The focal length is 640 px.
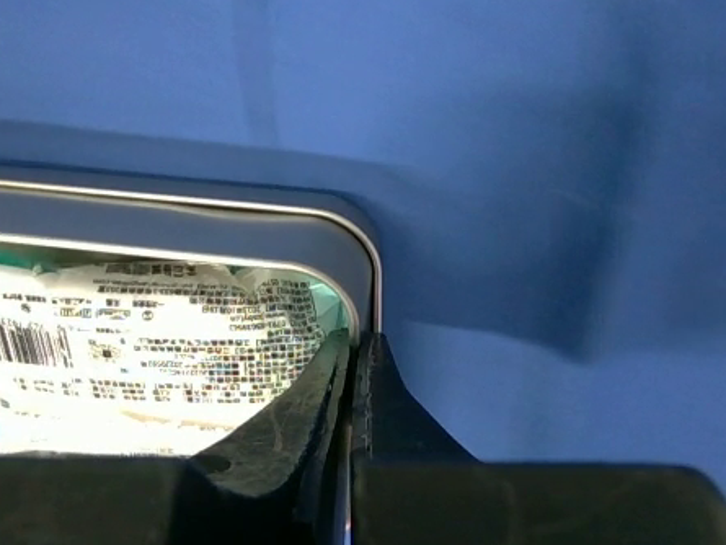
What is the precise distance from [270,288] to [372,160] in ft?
0.12

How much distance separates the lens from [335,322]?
0.14 metres

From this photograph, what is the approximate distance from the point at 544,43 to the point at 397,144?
3.5 cm

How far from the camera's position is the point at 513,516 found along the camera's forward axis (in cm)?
3.2

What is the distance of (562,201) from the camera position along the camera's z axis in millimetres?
133

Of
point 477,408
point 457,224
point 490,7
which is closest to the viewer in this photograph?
point 490,7

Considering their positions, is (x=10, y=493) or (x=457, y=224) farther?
(x=457, y=224)

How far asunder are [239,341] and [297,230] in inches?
1.16

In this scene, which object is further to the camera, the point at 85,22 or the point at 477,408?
the point at 477,408

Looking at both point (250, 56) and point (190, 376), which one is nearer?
point (250, 56)

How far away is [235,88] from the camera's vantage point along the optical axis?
13.5 centimetres

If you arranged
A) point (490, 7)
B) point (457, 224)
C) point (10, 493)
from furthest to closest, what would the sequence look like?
1. point (457, 224)
2. point (490, 7)
3. point (10, 493)

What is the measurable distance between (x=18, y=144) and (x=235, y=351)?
0.238ft

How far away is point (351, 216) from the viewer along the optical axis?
0.466ft

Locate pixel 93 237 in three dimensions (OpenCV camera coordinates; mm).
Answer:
(-58, -8, 138)

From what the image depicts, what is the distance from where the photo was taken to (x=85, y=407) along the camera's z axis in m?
0.16

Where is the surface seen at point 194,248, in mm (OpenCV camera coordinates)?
(-35, -5, 136)

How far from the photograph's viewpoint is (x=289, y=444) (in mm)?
83

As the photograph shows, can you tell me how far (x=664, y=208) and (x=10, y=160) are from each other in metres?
0.15

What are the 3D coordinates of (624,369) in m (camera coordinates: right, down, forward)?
(0.064, 0.024, 0.155)

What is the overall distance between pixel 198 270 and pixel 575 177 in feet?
0.27

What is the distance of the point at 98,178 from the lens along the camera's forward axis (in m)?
0.15

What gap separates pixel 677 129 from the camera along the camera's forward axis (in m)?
0.12
